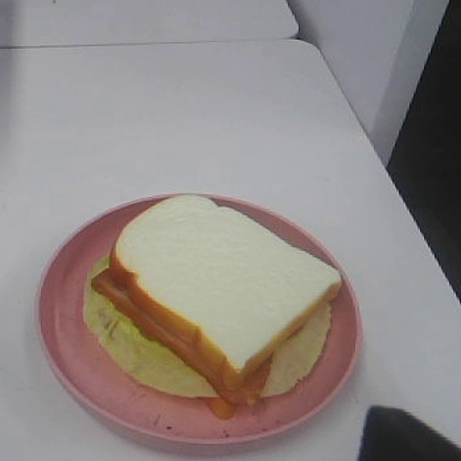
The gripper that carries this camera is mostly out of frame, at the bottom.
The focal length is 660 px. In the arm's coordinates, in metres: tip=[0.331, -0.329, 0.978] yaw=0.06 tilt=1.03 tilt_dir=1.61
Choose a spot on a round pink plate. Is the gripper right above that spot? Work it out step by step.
Round pink plate: pixel (62, 332)
Spot straight below the gripper: below the image
Error right in the image ≈ -0.047 m
Error up in the image ≈ 0.194 m
Image right, in the arm's axes = (cos(yaw), sin(yaw)) = (cos(0.06), sin(0.06)) = (0.998, 0.060)
Image up, in the arm's axes = (-sin(yaw), cos(yaw)) = (-0.060, 0.998)
Move = error right * image right + error up * image up = -0.047 * (0.998, 0.060) + 0.194 * (-0.060, 0.998) = (-0.059, 0.191) m
New position = tip + move = (0.331, -0.329) + (-0.059, 0.191) = (0.272, -0.138) m
Distance to move = sqrt((-0.059)^2 + 0.191^2) = 0.200 m
Lined up (within 0.02 m)? 0.200 >= 0.02, so no
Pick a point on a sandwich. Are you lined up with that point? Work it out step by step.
Sandwich: pixel (215, 297)
Spot straight below the gripper: below the image
Error right in the image ≈ 0.049 m
Error up in the image ≈ 0.190 m
Image right, in the arm's axes = (cos(yaw), sin(yaw)) = (cos(0.06), sin(0.06)) = (0.998, 0.060)
Image up, in the arm's axes = (-sin(yaw), cos(yaw)) = (-0.060, 0.998)
Move = error right * image right + error up * image up = 0.049 * (0.998, 0.060) + 0.190 * (-0.060, 0.998) = (0.038, 0.193) m
New position = tip + move = (0.331, -0.329) + (0.038, 0.193) = (0.369, -0.136) m
Distance to move = sqrt(0.038^2 + 0.193^2) = 0.197 m
Lined up (within 0.02 m)? 0.197 >= 0.02, so no
